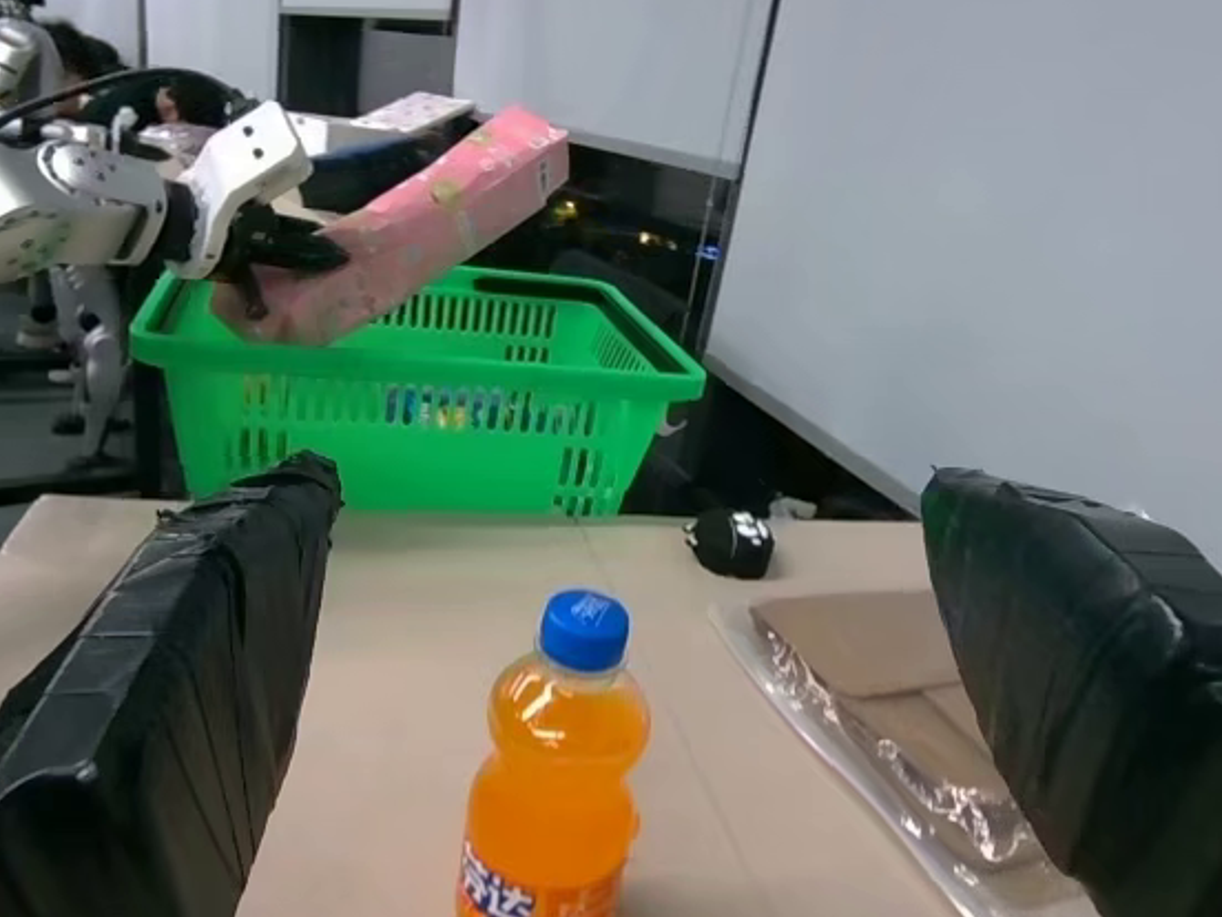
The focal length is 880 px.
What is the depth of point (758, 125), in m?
1.245
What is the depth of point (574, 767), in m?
0.272
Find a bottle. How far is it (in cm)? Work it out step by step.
Position in the image: (552, 818)
Endpoints: (484, 766), (625, 784)
Span in pixels = sqrt((625 - 484)^2 + (784 - 766)^2) = 142 px
Real span: about 4.9 cm
Distance = focal length * real span / span in pixels = 880 * 4.9 / 142 = 30.4 cm
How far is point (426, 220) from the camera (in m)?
0.625
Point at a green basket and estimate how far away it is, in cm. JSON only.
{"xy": [512, 426], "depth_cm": 63.1}
